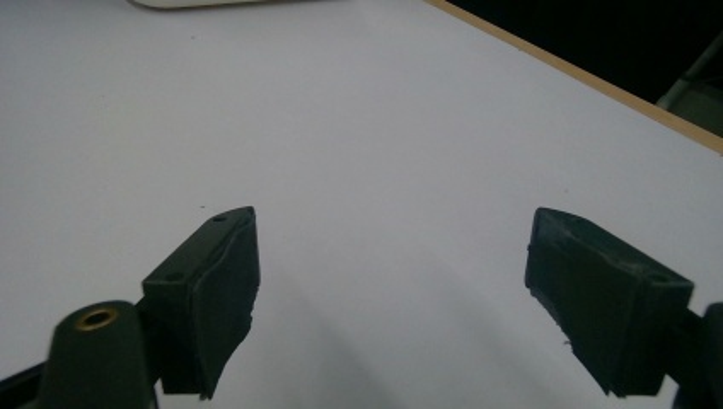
Determine whether the spot at (416,62) or the spot at (53,70) is closer to the camera. spot at (53,70)
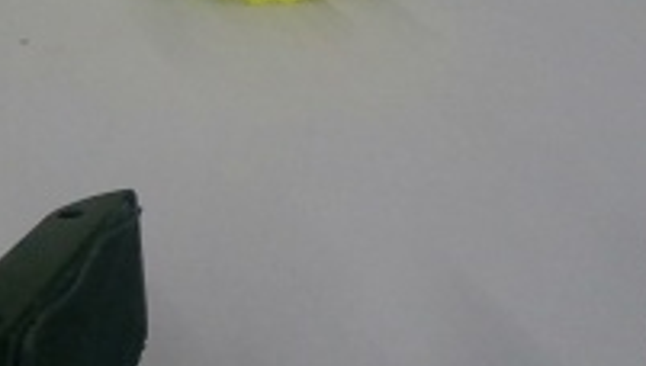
Determine whether the spot at (355,345) or the spot at (483,223) is closer to the camera. spot at (355,345)
